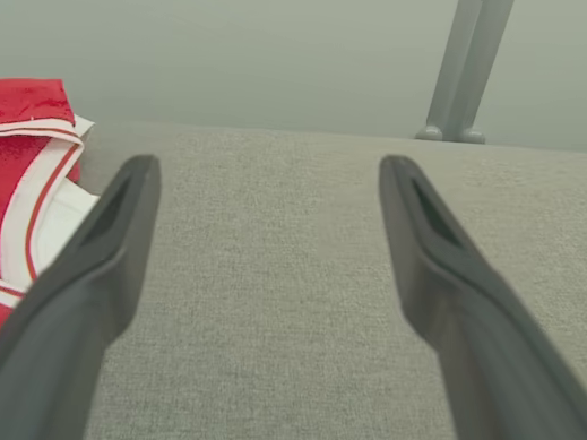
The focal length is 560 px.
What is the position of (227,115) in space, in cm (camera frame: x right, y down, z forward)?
(-9.4, -14.9, 77.4)

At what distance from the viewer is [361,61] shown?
0.745m

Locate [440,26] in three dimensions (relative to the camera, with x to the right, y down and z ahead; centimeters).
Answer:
(19.6, -25.8, 72.5)

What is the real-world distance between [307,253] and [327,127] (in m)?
0.488

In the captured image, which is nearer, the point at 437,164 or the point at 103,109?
the point at 437,164

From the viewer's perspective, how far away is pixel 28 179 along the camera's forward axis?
1.040ft

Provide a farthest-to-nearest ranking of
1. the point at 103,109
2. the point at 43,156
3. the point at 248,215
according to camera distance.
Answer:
1. the point at 103,109
2. the point at 248,215
3. the point at 43,156

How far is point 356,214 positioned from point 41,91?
0.226 meters

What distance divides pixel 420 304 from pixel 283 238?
0.267m

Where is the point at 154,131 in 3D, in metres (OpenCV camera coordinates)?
(-0.118, -0.074, 0.453)

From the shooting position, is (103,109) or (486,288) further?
(103,109)

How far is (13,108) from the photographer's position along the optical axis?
324 mm

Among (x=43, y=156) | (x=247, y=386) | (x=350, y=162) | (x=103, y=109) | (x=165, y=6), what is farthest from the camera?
(x=103, y=109)

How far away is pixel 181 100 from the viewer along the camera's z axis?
0.752 metres

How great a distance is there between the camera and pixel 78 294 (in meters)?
0.073

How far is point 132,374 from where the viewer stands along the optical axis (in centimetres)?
26.3

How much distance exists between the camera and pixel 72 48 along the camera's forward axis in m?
0.689

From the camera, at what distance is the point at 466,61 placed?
0.763 metres

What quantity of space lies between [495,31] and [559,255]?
0.469 m

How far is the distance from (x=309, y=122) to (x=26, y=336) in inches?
29.42

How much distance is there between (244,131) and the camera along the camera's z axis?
479 millimetres

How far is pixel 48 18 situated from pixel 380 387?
2.047 ft

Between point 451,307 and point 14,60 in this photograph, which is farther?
point 14,60
